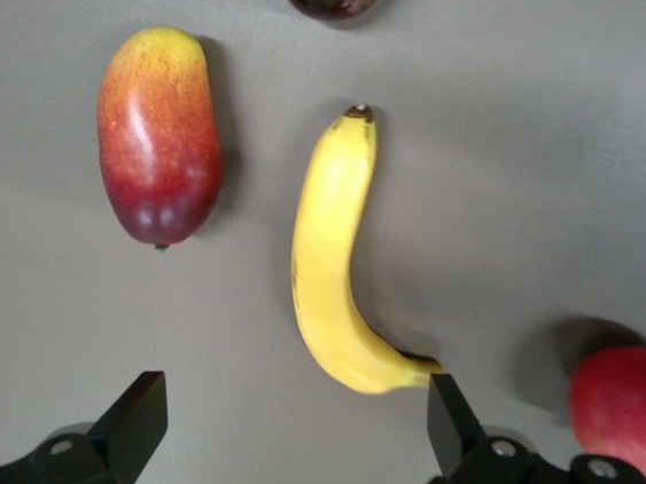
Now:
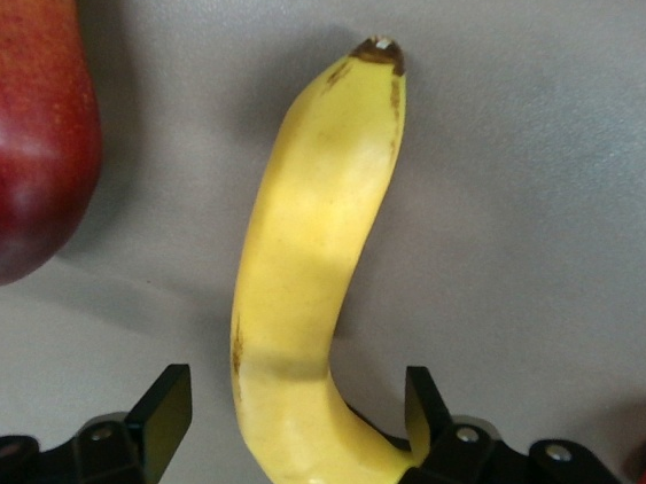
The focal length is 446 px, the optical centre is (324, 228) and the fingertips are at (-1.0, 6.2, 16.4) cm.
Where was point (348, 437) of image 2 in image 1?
[362, 337]
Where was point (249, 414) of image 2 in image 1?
[302, 315]
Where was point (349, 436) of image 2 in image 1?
[363, 337]
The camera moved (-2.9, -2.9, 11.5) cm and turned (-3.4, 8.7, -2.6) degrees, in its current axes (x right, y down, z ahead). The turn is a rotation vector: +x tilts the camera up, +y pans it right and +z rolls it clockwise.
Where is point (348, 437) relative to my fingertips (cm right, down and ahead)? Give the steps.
Match in image 1: (362, 337)
Lens distortion: small
Without the rotation = (362, 337) rotated by (3.4, -8.7, 2.6) degrees = (290, 309)
Shift in y = 309 - 437 = -128 px
Pixels from centre = 309 - 228 = 81 px
Depth = (focal length * move down - pixels from centre * move ahead) / shift = (446 * (-2.9) - 81 * 11.5) / (-128) = (-1293.4 - 931.5) / (-128) = -2224.9 / (-128) = 17.4 cm
Right of the camera = (x - centre x) * depth / focal length = (348 - 324) * 17.4 / 446 = 0.9 cm
Down from the camera = (y - centre y) * depth / focal length = (437 - 228) * 17.4 / 446 = 8.2 cm
From the fingertips = (right, down, depth) - fingertips = (0.9, 8.2, 17.4) - (-1.0, 6.2, 16.4) = (1.9, 2.0, 1.0) cm
Is that point where the fingertips would close? no
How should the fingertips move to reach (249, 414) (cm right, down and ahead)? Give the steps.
Match in image 1: (302, 315)
Lens distortion: small
Without the rotation = (302, 315) rotated by (3.4, -8.7, 2.6) degrees = (230, 287)
Shift in y = 287 - 414 = -127 px
Pixels from centre = 287 - 228 = 59 px
Depth = (focal length * move down - pixels from centre * move ahead) / shift = (446 * (-2.9) - 59 * 11.5) / (-127) = (-1293.4 - 678.5) / (-127) = -1971.9 / (-127) = 15.5 cm
Right of the camera = (x - centre x) * depth / focal length = (249 - 324) * 15.5 / 446 = -2.6 cm
Down from the camera = (y - centre y) * depth / focal length = (414 - 228) * 15.5 / 446 = 6.5 cm
From the fingertips = (right, down, depth) - fingertips = (-2.6, 6.5, 15.5) - (-1.0, 6.2, 16.4) = (-1.6, 0.3, -0.9) cm
Is that point where the fingertips would close? yes
